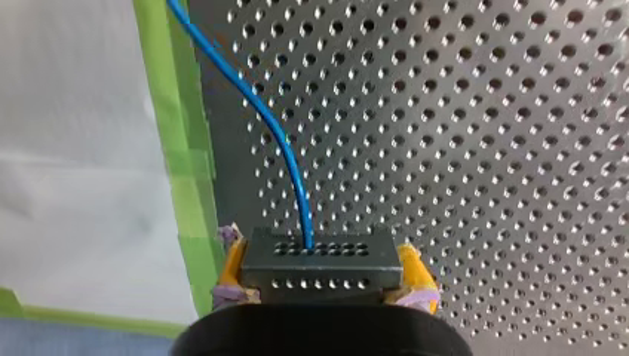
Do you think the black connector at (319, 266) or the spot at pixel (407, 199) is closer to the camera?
The black connector at (319, 266) is the nearer one.
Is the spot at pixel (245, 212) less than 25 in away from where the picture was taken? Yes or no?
Yes.
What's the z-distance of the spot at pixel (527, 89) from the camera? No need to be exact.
Roughly 29 cm.
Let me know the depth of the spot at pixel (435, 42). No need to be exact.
Approximately 28 cm.
